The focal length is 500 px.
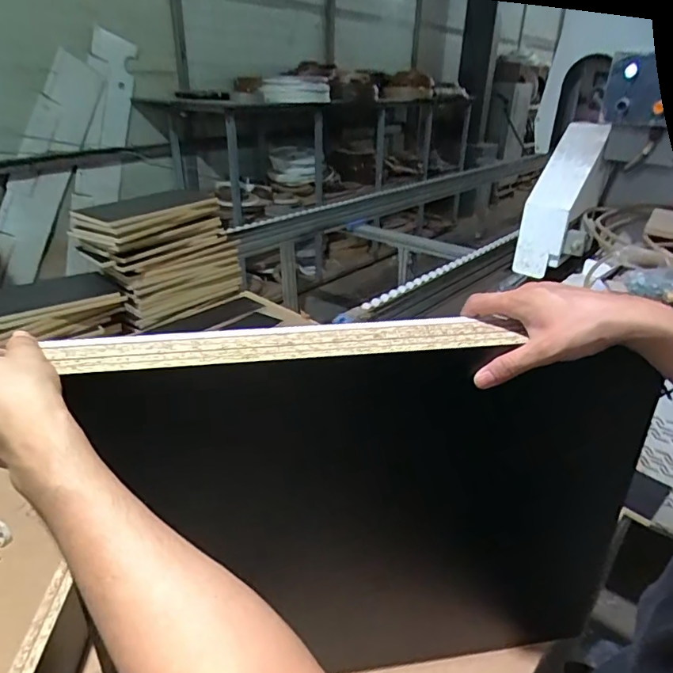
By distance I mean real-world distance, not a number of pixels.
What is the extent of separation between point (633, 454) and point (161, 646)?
2.365 ft

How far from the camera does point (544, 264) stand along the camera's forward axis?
1.439m

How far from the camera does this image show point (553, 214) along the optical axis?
143.6 cm

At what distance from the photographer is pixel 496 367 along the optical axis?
0.447m

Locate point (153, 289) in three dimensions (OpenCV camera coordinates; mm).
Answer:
(-514, -133, 1419)

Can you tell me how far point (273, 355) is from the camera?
42.7cm

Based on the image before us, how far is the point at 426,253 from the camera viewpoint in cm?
257.0

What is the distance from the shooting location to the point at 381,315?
141.7 cm

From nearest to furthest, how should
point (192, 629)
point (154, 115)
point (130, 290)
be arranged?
point (192, 629) < point (130, 290) < point (154, 115)

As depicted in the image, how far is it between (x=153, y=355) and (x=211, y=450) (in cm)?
22.4

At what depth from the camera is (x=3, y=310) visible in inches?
49.52

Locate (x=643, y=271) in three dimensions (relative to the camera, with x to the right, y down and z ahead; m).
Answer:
(0.755, -0.161, 1.240)

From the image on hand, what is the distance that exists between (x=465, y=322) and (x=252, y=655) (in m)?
0.332

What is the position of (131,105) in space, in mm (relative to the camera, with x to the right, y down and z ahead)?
(-946, -1063, 2321)

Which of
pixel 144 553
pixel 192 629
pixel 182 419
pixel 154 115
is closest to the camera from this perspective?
pixel 192 629

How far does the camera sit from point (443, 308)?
5.765 ft

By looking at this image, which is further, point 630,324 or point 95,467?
point 630,324

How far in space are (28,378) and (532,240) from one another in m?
1.379

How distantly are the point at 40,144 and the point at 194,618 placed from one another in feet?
8.232

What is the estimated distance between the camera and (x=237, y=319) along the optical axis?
1.529 metres

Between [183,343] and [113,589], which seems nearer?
[113,589]

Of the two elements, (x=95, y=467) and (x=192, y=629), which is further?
(x=95, y=467)

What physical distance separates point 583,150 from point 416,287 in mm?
629
